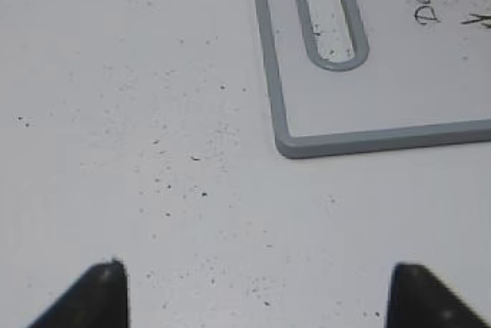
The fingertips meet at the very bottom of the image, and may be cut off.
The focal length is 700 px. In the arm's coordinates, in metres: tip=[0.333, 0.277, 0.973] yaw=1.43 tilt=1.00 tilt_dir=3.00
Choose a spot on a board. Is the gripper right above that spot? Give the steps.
Board: at (276, 65)
Where the gripper would land: below the picture
Gap right in the picture: about 0.019 m
Gap up in the picture: about 0.253 m
Picture right, in the arm's axes = (cos(yaw), sin(yaw)) = (cos(1.43), sin(1.43)) = (0.140, 0.990)
Picture up, in the arm's axes = (-sin(yaw), cos(yaw)) = (-0.990, 0.140)
Move = gap right * picture right + gap up * picture up = 0.019 * (0.140, 0.990) + 0.253 * (-0.990, 0.140) = (-0.248, 0.054) m
Goal = tip + move = (0.333, 0.277) + (-0.248, 0.054) = (0.085, 0.331) m
Distance to move = sqrt((-0.248)^2 + 0.054^2) = 0.254 m
Lined up (within 0.02 m)? 0.254 >= 0.02, so no
